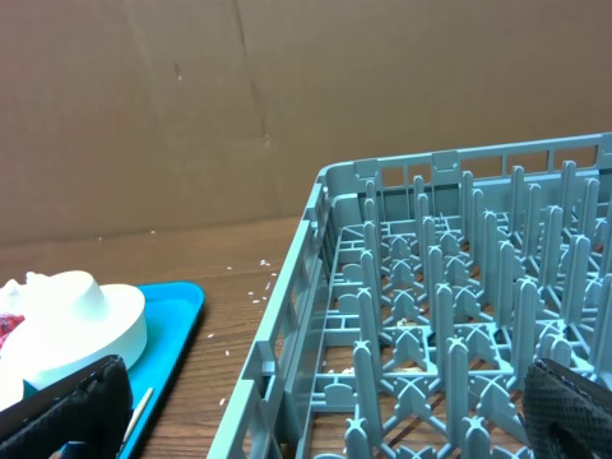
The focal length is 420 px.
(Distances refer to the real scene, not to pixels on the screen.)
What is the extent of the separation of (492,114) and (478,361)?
366mm

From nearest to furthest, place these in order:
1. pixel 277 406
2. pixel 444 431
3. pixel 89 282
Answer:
pixel 277 406 → pixel 444 431 → pixel 89 282

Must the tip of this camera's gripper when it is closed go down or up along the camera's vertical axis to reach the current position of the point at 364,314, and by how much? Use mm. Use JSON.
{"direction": "down", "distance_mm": 27}

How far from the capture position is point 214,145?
615mm

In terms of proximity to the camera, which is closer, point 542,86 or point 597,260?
point 597,260

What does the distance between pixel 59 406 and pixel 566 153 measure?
59.0cm

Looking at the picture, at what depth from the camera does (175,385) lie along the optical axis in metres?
0.362

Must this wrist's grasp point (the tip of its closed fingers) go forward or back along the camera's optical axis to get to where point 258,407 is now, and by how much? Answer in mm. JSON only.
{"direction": "forward", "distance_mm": 120}

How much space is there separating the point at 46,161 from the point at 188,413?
52.2 cm

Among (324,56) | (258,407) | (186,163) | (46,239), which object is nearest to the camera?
(258,407)

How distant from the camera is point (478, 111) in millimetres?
549

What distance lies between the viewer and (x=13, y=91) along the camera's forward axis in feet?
2.016

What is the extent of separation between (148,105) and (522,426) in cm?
58.3

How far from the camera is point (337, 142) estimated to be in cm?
59.2

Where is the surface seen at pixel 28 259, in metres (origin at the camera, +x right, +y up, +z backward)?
(-0.444, -0.048, -0.680)

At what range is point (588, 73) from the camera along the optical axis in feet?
1.680

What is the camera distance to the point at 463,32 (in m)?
0.509

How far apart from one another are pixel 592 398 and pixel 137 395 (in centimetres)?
36.1

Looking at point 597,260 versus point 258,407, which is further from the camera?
point 597,260

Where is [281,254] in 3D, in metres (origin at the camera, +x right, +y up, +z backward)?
(-0.032, -0.033, -0.546)

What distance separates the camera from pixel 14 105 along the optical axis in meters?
0.625

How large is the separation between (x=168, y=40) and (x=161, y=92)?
0.234 feet

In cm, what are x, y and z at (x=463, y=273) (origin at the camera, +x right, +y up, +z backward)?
(15.1, -4.2, -39.0)

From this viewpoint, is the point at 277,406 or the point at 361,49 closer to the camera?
the point at 277,406

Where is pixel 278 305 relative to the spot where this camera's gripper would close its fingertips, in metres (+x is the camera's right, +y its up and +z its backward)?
(-0.022, -0.015, -0.174)

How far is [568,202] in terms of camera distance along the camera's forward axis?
43.5 centimetres

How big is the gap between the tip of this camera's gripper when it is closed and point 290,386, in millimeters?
182
